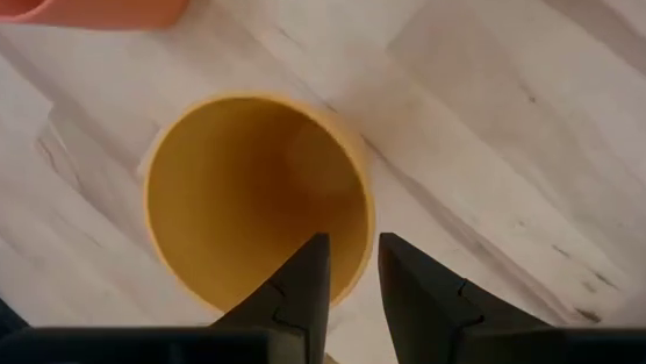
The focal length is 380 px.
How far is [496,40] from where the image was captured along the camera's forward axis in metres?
0.23

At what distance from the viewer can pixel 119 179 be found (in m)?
0.29

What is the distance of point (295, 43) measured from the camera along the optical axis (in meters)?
0.25

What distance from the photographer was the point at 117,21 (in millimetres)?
205

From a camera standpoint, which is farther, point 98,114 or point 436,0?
point 98,114

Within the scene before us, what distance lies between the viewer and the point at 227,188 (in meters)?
0.19

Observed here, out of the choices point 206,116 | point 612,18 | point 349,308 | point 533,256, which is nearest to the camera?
point 206,116

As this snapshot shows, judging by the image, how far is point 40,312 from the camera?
0.34 m

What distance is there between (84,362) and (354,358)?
29.5 cm

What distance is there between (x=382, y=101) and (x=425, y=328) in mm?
194

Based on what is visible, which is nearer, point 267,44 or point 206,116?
point 206,116

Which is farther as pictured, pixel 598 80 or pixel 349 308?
pixel 349 308

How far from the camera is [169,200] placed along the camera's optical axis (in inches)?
5.98

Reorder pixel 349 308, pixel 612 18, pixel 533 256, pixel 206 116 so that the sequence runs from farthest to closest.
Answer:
1. pixel 349 308
2. pixel 533 256
3. pixel 612 18
4. pixel 206 116

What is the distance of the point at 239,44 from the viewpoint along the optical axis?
0.25 m

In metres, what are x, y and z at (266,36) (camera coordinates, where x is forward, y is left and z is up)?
(0.248, 0.037, 0.095)

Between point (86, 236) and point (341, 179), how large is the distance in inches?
8.68

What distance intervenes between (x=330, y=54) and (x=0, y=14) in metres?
0.17

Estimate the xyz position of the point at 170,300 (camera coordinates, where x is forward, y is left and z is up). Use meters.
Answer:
(0.313, 0.127, -0.099)

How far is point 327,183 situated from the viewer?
251mm

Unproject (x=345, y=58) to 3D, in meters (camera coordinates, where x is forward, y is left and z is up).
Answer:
(0.246, -0.015, 0.080)

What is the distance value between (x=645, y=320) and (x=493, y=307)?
26.8 cm

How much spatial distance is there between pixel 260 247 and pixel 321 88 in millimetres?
116
